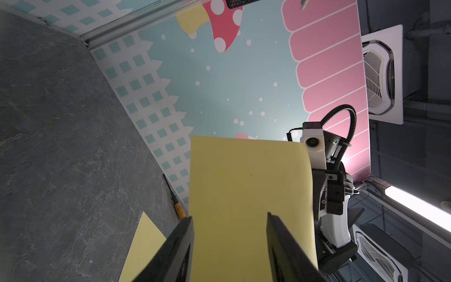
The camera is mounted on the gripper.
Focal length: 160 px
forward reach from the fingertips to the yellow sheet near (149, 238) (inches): 6.3
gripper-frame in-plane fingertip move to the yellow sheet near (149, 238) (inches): 7.0 left / 10.5 down
